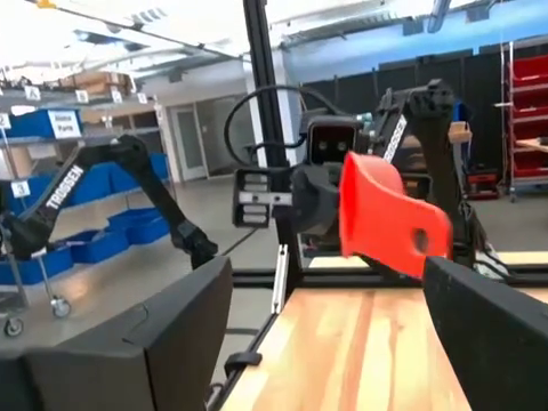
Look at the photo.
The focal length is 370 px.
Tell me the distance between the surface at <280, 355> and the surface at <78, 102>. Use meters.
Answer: 3.077
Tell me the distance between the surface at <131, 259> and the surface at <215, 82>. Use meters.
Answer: 2.522
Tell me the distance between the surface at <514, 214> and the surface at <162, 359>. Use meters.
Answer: 3.789
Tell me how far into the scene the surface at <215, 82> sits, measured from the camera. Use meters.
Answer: 4.871
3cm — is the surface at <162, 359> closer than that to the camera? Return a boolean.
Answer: False
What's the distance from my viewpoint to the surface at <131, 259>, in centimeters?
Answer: 371.8
